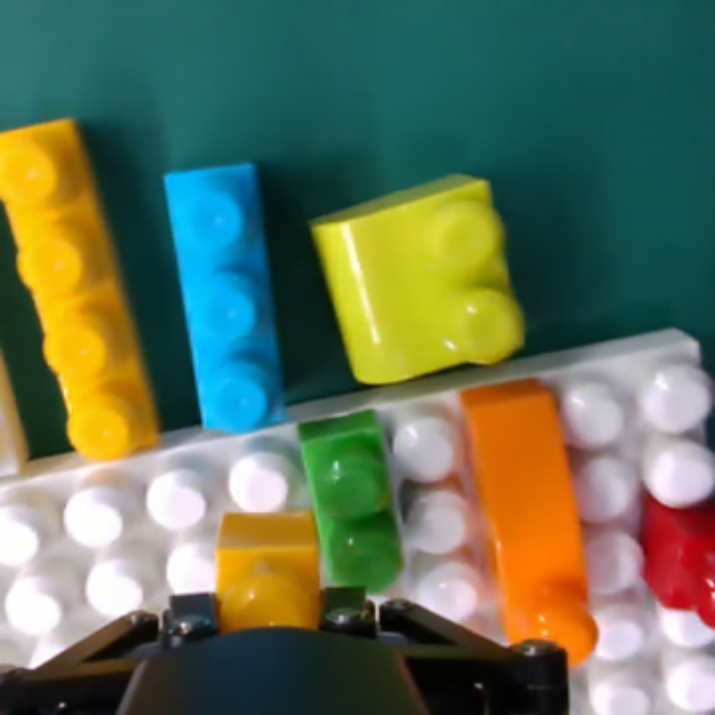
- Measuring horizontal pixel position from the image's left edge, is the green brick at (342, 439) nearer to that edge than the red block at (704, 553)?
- Yes.
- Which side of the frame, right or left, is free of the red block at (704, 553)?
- Left.
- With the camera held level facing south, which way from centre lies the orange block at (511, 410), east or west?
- West.
